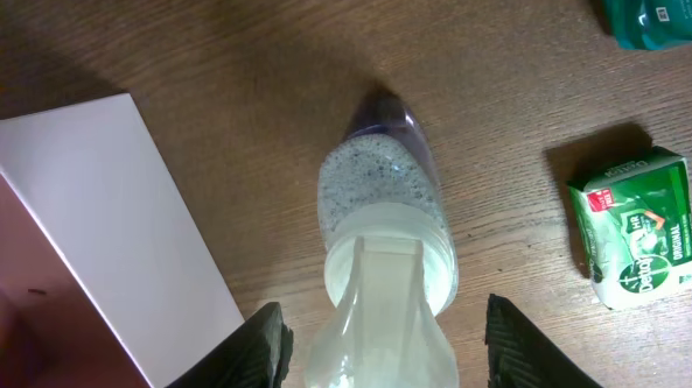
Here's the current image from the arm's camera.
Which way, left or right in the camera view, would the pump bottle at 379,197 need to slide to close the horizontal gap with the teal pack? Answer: right
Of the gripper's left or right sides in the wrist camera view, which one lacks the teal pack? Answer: left
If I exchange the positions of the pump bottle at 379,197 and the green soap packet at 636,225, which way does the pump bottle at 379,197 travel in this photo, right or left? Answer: right
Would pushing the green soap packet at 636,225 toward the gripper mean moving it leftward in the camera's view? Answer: yes
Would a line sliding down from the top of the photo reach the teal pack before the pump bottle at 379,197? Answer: yes
